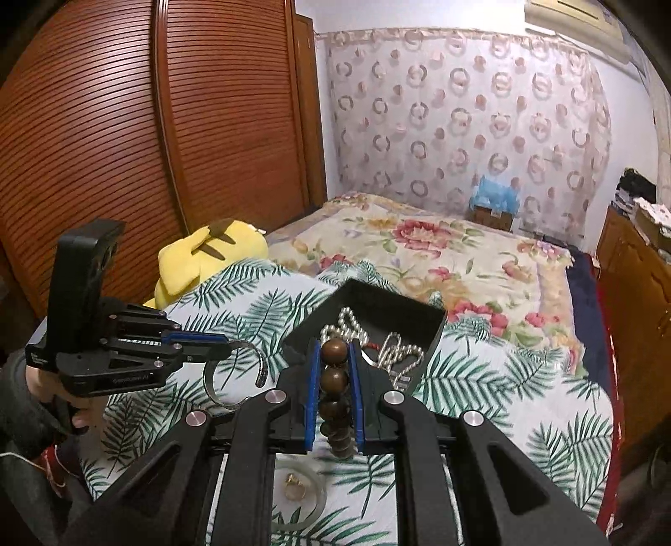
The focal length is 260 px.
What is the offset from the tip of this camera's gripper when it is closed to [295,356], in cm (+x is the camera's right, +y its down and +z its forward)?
(-3.8, 3.2, 10.7)

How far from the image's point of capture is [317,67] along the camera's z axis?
5.388ft

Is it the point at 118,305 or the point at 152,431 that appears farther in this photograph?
the point at 152,431

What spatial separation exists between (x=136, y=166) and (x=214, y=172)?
1.052 ft

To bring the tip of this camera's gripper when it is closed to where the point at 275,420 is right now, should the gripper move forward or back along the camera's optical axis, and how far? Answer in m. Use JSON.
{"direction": "back", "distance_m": 0.059}

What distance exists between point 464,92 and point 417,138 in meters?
0.551

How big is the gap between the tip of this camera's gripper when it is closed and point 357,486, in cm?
14.7

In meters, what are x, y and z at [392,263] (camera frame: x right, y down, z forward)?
(0.216, -0.076, 0.941)

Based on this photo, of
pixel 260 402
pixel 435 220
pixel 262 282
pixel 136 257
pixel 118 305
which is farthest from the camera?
pixel 435 220

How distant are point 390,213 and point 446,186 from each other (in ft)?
2.800

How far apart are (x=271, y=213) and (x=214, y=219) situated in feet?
1.091

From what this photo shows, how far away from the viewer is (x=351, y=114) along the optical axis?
1.839 metres

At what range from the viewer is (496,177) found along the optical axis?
152.9cm

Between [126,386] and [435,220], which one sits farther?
[435,220]

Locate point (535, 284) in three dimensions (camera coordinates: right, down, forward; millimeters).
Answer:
(770, 2, 771)

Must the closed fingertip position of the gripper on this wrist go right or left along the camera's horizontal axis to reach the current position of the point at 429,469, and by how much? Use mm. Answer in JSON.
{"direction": "right", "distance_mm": 23}

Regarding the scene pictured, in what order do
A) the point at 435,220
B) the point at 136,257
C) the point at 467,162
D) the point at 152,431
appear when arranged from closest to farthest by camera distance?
the point at 152,431, the point at 136,257, the point at 435,220, the point at 467,162

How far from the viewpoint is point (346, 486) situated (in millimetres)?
173

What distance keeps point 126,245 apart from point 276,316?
0.736 meters

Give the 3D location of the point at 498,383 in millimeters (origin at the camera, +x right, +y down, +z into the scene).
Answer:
(182, 111, 229)

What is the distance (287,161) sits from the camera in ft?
3.885

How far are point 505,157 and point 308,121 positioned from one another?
1.396m

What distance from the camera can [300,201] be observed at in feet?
4.467

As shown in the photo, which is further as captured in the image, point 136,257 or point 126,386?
point 136,257

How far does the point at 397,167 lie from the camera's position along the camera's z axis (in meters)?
1.919

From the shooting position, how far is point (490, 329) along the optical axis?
58.8cm

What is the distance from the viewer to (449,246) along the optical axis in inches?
40.35
